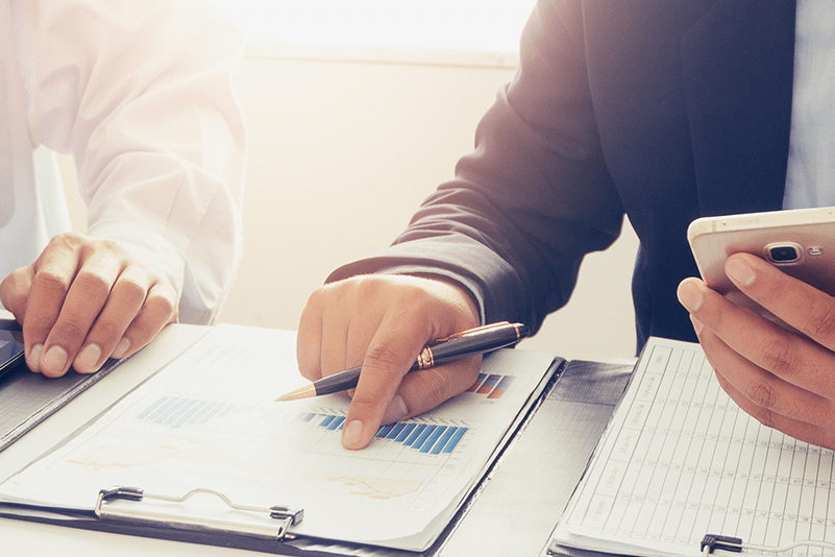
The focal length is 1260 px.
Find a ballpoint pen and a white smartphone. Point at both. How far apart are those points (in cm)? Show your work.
Ballpoint pen: at (424, 358), depth ≈ 65.3 cm
White smartphone: at (797, 251), depth ≈ 52.1 cm
Difference across the image ≈ 16.0 cm
Depth difference = 65.3 - 52.1 = 13.2 cm
Distance = sqrt(difference across the image^2 + depth difference^2) = sqrt(16.0^2 + 13.2^2) = 20.7 cm
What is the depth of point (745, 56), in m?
0.84
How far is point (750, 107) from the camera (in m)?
0.85
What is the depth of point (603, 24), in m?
0.89
